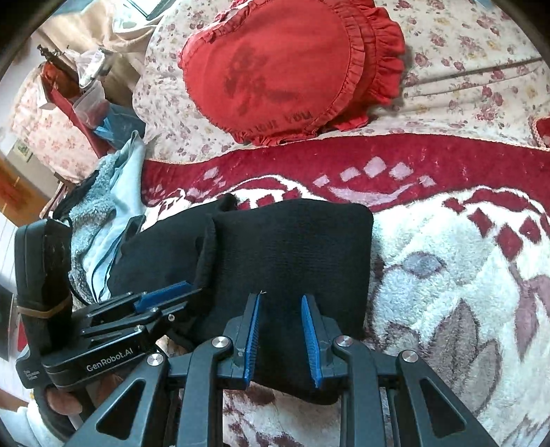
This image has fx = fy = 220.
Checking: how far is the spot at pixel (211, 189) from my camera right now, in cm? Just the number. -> 33.0
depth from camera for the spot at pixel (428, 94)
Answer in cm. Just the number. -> 24.7
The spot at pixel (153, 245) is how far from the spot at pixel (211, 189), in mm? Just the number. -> 124
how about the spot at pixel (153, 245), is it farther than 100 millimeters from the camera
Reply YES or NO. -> YES.
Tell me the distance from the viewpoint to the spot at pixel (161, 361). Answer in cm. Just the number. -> 5.8
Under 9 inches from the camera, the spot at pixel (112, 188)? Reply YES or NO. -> NO.
